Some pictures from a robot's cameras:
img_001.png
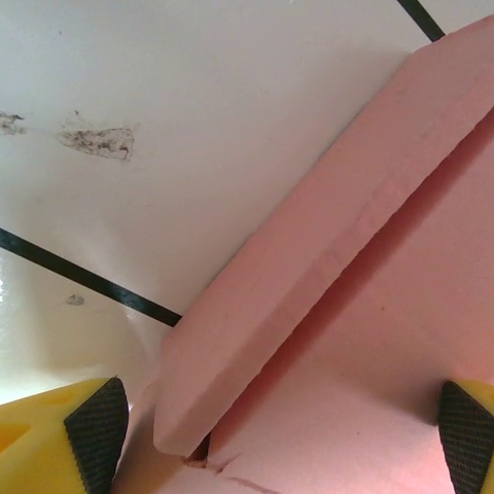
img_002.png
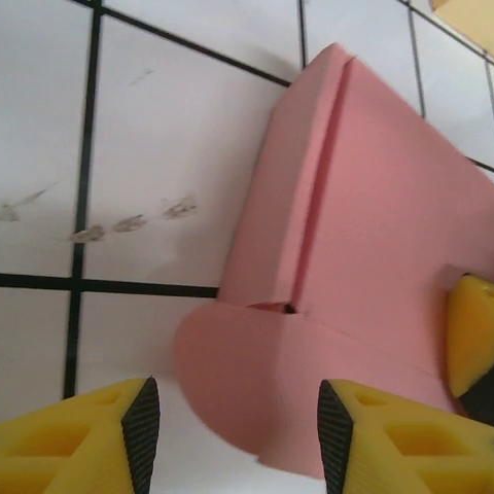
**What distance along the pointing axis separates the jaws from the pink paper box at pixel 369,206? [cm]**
6.4 cm

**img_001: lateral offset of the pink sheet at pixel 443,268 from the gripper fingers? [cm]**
right: 3.1 cm

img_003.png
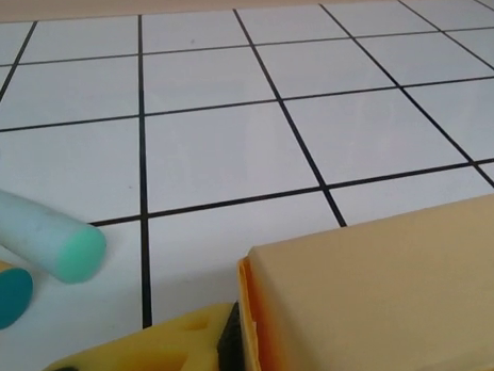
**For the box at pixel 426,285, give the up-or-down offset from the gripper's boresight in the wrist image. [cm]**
up: 2.0 cm

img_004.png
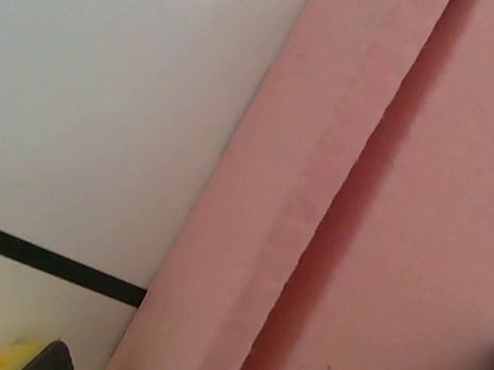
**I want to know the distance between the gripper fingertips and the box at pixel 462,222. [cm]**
3.9 cm

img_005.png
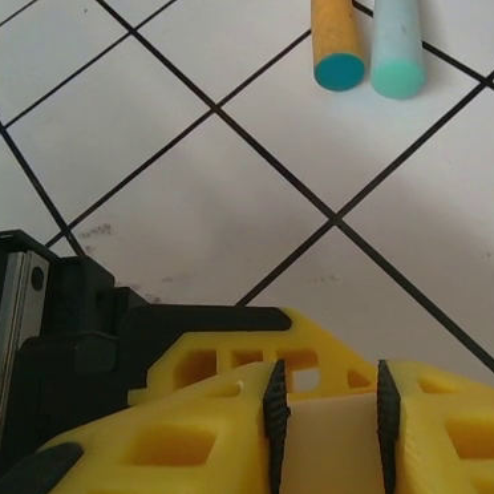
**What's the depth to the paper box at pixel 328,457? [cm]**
9.8 cm

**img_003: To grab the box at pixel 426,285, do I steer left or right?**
right

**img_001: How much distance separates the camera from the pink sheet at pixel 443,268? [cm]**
7.8 cm

